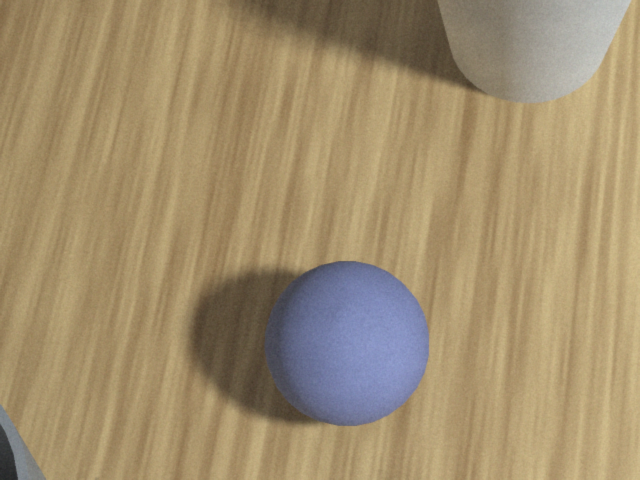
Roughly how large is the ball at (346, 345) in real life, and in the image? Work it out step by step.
Actual span ≈ 5.5 cm
Opposite edges: (346, 261), (346, 425)
Span in the image = 425 − 261 = 164 px
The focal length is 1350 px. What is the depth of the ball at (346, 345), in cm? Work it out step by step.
Depth = focal length × actual span ÷ span in the image = 1350 × 5.5 ÷ 164 = 45.3 cm
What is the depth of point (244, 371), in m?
0.49
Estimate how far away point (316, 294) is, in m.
0.45
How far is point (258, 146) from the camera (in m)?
0.53
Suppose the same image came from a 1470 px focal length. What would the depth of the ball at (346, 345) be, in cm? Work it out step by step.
Depth = focal length × actual span ÷ span in the image = 1470 × 5.5 ÷ 164 = 49.3 cm
